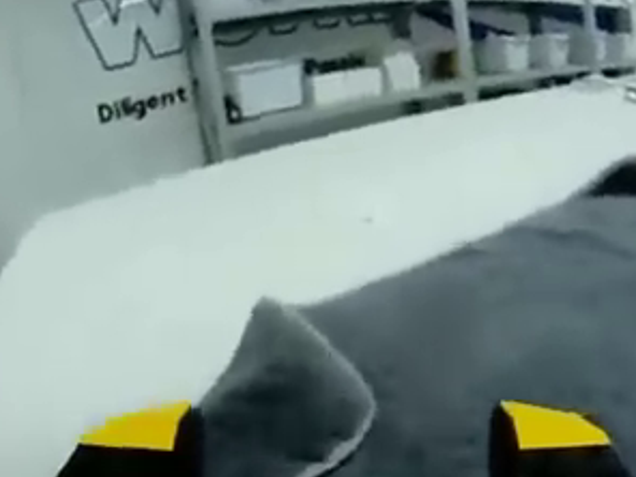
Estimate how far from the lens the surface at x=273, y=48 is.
102.8 in

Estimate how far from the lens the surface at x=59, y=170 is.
87.7 in

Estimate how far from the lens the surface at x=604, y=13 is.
141.3 in

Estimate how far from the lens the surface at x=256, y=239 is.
19.8 in

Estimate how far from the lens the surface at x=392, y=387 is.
9.4 in

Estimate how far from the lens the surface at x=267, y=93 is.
90.8 in

